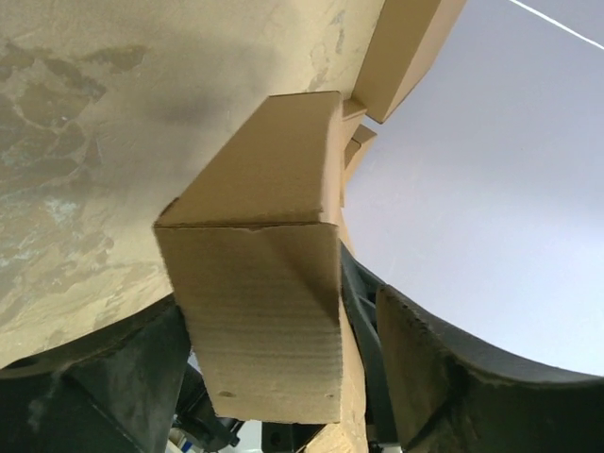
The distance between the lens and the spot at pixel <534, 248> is sixty-eight centimetres.
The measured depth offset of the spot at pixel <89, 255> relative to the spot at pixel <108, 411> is seventeen centimetres.
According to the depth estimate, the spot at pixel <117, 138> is twenty centimetres from the camera.
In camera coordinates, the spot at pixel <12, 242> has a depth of nineteen centimetres.
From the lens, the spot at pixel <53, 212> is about twenty centimetres away.
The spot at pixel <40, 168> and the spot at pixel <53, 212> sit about three centimetres from each other.
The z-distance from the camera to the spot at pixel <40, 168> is seventeen centimetres.
